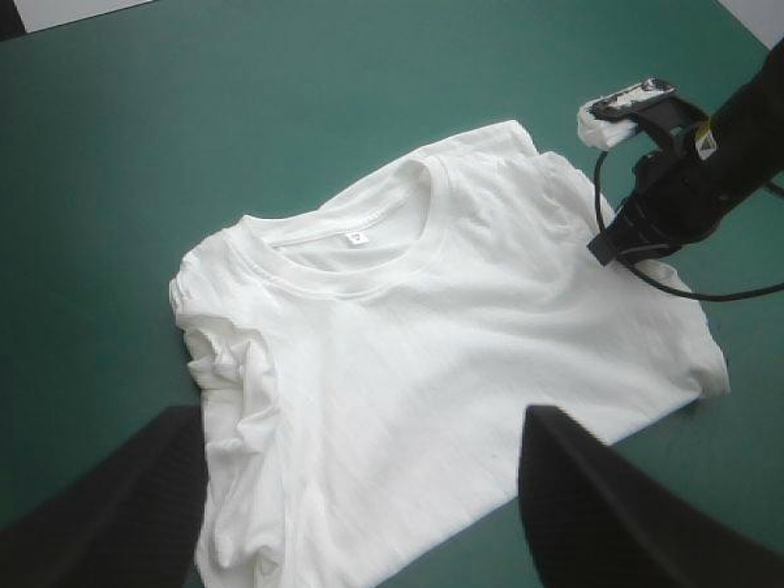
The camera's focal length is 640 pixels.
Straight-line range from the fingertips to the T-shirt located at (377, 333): 15 in.
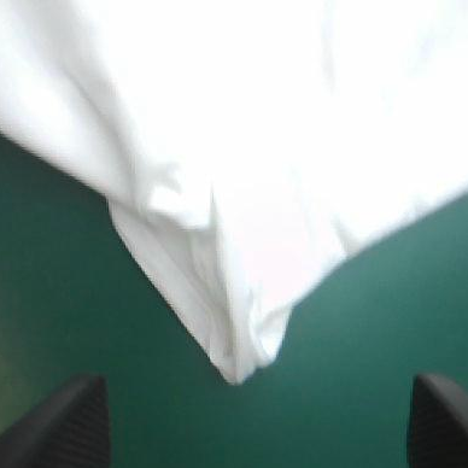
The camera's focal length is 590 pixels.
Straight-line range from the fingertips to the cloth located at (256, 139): 5 in.
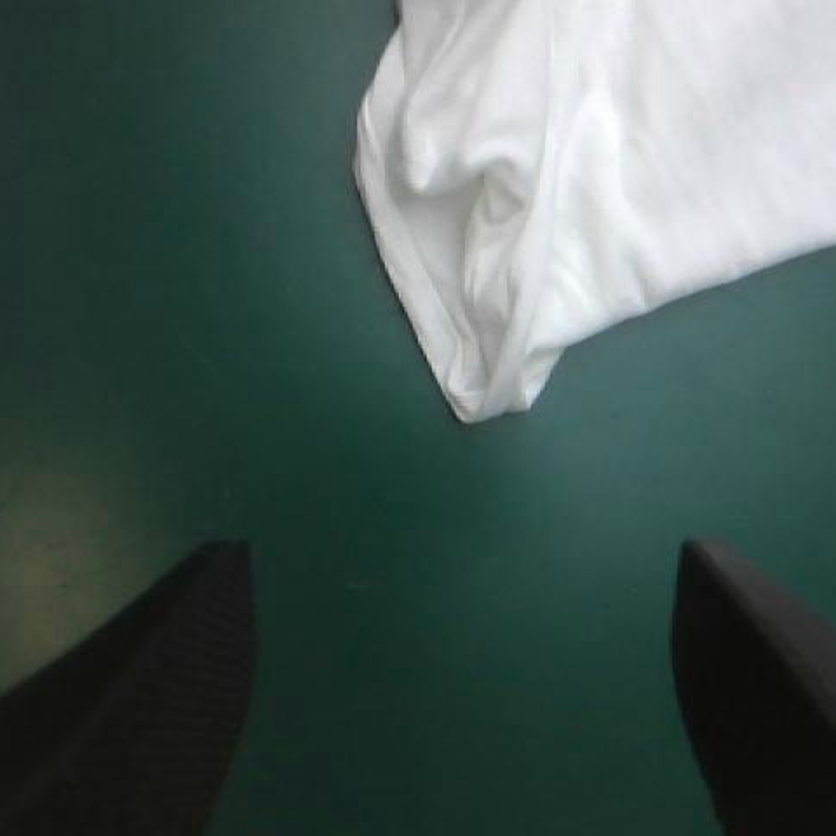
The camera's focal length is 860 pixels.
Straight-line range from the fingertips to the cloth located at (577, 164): 7 in.
